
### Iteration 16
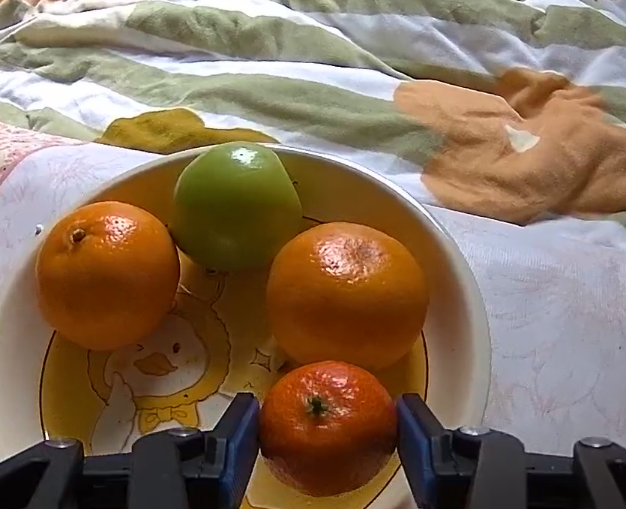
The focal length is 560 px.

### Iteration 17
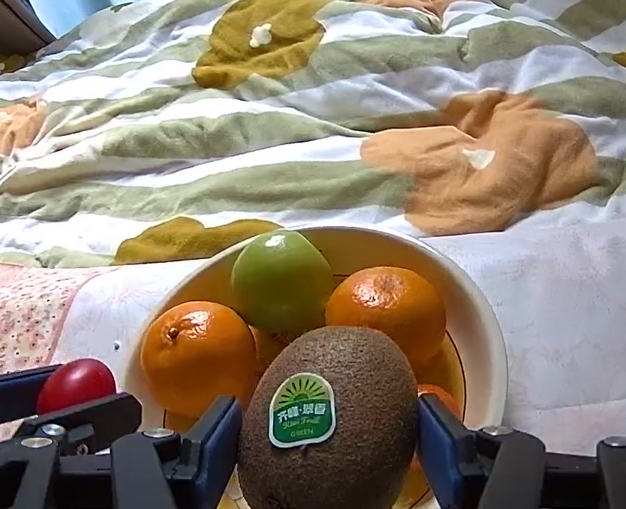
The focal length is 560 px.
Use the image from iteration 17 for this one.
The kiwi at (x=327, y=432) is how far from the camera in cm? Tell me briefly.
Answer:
11.7 cm or so.
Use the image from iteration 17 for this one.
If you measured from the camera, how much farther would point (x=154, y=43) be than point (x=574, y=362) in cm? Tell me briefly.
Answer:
Just about 79.0 cm.
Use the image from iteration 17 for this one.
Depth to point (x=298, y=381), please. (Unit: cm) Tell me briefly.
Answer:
Close to 12.6 cm.
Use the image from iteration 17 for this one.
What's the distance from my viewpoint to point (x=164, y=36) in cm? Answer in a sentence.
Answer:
I'd estimate 104.2 cm.
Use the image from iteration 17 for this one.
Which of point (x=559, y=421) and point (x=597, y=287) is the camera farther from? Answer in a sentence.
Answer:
Point (x=597, y=287) is more distant.
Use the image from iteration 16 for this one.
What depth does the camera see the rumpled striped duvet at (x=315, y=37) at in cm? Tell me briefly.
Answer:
Around 67.6 cm.
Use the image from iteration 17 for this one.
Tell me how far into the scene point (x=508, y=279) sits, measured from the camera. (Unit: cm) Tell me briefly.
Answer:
Around 30.7 cm.
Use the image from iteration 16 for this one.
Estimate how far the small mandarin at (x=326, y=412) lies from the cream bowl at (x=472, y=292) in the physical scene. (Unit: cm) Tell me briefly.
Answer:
Around 9.5 cm.
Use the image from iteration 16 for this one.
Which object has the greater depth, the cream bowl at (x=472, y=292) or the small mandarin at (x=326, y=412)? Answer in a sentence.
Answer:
I think the cream bowl.
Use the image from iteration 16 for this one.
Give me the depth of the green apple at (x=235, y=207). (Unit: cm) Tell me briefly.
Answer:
Around 21.7 cm.
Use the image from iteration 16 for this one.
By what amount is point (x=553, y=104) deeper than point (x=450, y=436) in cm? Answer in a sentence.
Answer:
Point (x=553, y=104) is farther by 47.4 cm.
